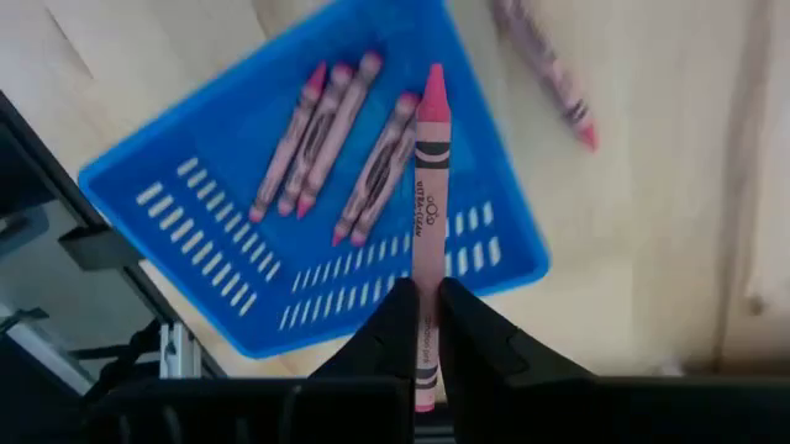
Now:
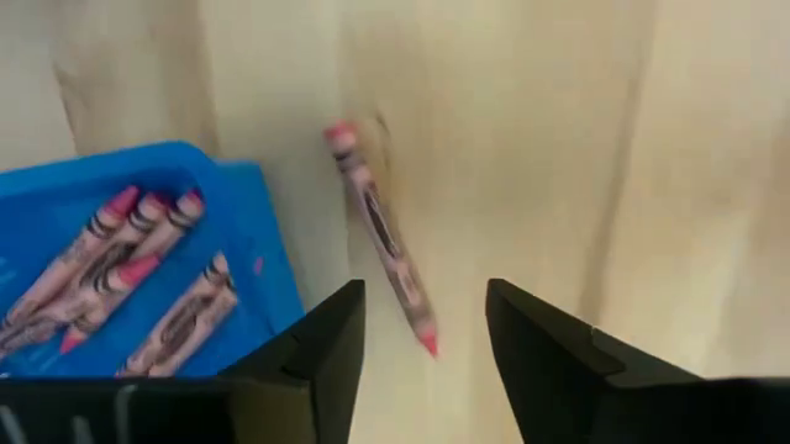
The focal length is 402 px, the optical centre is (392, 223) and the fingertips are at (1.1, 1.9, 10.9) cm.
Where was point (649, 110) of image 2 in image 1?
out of view
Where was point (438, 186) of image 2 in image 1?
out of view
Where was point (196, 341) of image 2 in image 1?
[391, 182]
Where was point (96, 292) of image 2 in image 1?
[311, 162]
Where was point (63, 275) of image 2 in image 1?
[289, 152]
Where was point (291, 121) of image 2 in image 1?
out of view
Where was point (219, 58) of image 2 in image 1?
out of view
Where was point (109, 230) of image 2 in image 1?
[313, 104]
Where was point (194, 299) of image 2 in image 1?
[386, 144]
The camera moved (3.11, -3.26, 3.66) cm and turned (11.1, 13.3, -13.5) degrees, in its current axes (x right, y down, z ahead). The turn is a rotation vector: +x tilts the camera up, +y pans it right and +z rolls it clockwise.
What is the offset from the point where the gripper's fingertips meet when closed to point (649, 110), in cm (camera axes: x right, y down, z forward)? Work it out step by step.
Match in image 1: out of view, so can't triangulate
Estimated depth ≈ 12.4 cm
Right of the camera = (x − centre x) × depth ÷ focal length = (649 − 392) × 12.4 ÷ 402 = 7.9 cm
Down from the camera = (y − centre y) × depth ÷ focal length = (110 − 223) × 12.4 ÷ 402 = -3.5 cm
From the fingertips = (right, down, depth) − fingertips = (7.9, -3.5, 12.4) − (1.1, 1.9, 10.9) = (6.8, -5.4, 1.5) cm
If I closed now, would that point be between the fingertips? no
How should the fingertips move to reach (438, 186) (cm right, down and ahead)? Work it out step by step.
Match in image 1: out of view, so can't triangulate
Estimated depth ≈ 13.5 cm
Right of the camera = (x − centre x) × depth ÷ focal length = (438 − 392) × 13.5 ÷ 402 = 1.5 cm
Down from the camera = (y − centre y) × depth ÷ focal length = (186 − 223) × 13.5 ÷ 402 = -1.2 cm
From the fingertips = (right, down, depth) − fingertips = (1.5, -1.2, 13.5) − (1.1, 1.9, 10.9) = (0.4, -3.1, 2.6) cm
If I closed now, would that point be between the fingertips? no
